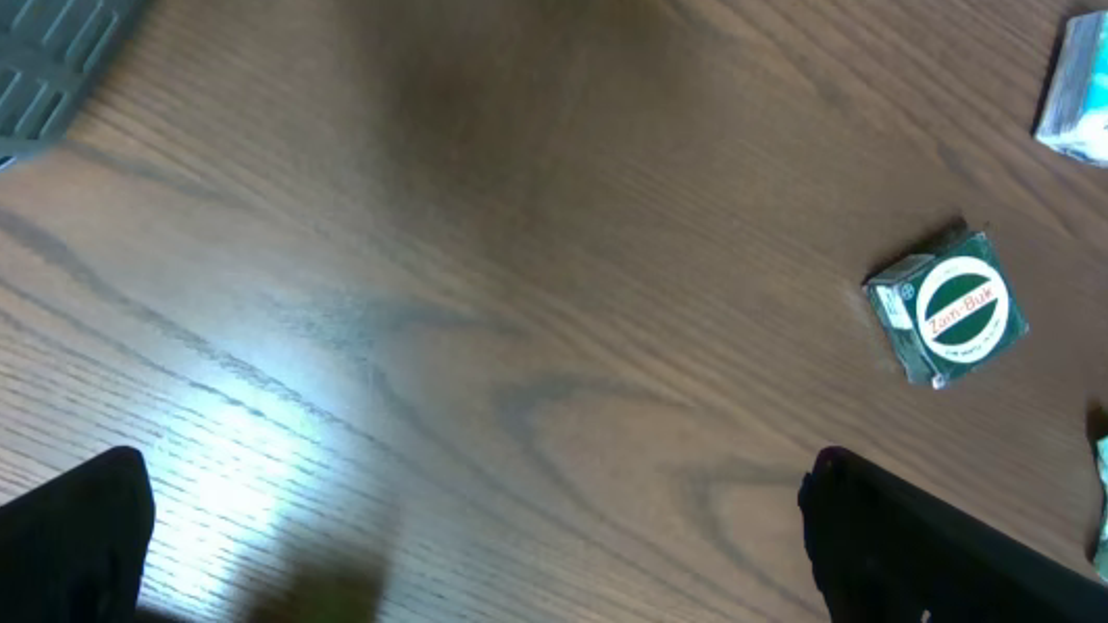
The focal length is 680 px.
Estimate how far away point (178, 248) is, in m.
0.316
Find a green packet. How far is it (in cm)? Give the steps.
Pixel: (940, 296)
Edge pixels: (890, 339), (1006, 281)
Size in pixels = sqrt((1006 - 890)**2 + (339 - 281)**2) = 130 px
Real size ~ 6.8 cm
Depth = focal length * real size / size in pixels = 680 * 6.8 / 130 = 35.6 cm
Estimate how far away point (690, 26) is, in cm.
35.2
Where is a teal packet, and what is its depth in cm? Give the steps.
Pixel: (1084, 130)
Edge pixels: (1084, 15), (1084, 161)
Size in pixels = 161 - 15 = 146 px
Real size ~ 8.1 cm
Depth = focal length * real size / size in pixels = 680 * 8.1 / 146 = 37.7 cm
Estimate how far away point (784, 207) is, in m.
0.362
